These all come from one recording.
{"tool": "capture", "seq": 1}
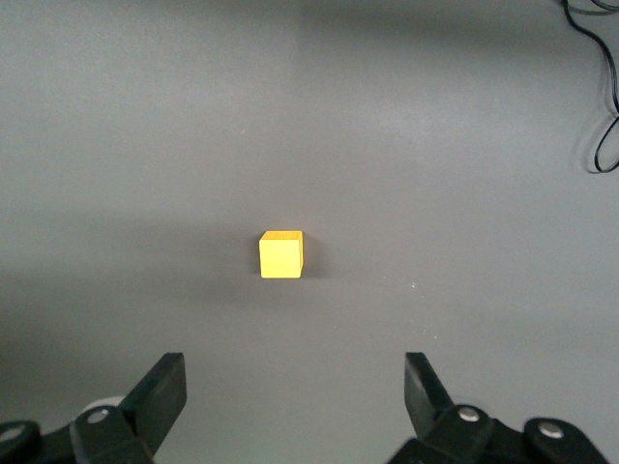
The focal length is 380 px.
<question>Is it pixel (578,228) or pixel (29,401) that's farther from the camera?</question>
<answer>pixel (29,401)</answer>
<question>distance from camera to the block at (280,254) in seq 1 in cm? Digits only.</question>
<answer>47.0</answer>
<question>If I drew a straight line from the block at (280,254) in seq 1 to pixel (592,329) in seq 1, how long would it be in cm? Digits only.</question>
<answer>45.6</answer>
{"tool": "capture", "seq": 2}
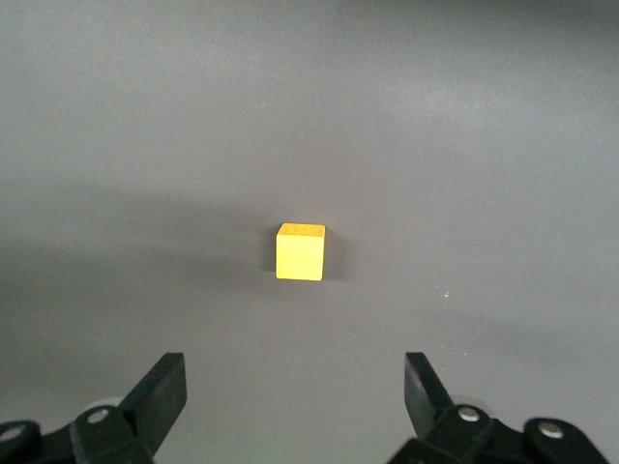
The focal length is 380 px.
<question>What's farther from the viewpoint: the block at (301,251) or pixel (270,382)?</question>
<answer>pixel (270,382)</answer>
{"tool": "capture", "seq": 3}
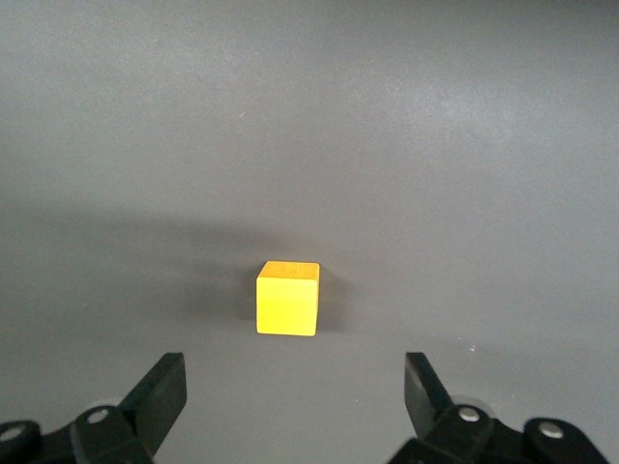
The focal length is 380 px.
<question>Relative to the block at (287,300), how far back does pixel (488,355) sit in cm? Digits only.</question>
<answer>5.5</answer>
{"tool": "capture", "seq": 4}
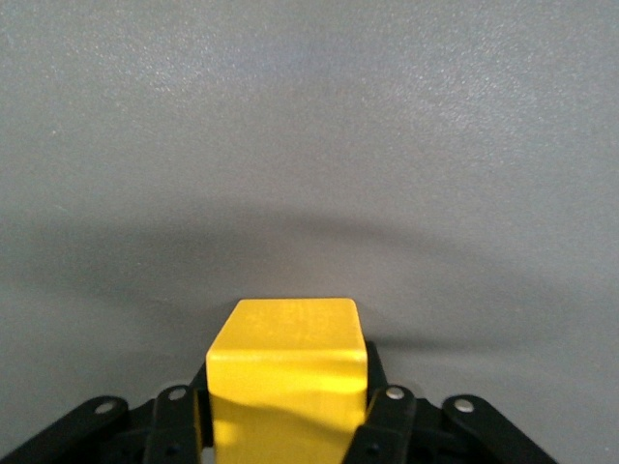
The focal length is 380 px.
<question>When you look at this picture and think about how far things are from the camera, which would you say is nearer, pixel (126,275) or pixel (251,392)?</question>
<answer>pixel (251,392)</answer>
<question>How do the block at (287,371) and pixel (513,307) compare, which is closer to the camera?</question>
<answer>block at (287,371)</answer>
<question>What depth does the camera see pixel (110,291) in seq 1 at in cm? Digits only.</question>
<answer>54.6</answer>
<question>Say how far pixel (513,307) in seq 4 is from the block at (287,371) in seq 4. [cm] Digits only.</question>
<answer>10.4</answer>
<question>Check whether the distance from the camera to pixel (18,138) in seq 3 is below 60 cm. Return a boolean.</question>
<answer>True</answer>
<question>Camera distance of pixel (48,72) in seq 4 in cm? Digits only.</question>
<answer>14.9</answer>
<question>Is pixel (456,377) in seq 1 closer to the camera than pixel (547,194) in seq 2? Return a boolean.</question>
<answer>False</answer>
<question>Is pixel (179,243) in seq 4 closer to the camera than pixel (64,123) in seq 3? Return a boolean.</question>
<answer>True</answer>
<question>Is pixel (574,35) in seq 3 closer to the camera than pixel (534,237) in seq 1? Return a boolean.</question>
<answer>True</answer>
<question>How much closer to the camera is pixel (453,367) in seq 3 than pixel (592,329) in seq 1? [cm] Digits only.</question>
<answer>15.9</answer>
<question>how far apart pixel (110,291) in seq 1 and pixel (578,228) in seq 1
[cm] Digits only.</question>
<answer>66.0</answer>
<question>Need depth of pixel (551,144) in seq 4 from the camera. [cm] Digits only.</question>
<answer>14.8</answer>
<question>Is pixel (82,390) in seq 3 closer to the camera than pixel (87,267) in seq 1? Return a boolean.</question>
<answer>True</answer>
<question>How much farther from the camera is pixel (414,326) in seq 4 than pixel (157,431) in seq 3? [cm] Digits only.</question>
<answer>3.6</answer>
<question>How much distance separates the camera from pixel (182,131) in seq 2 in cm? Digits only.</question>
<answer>41.9</answer>
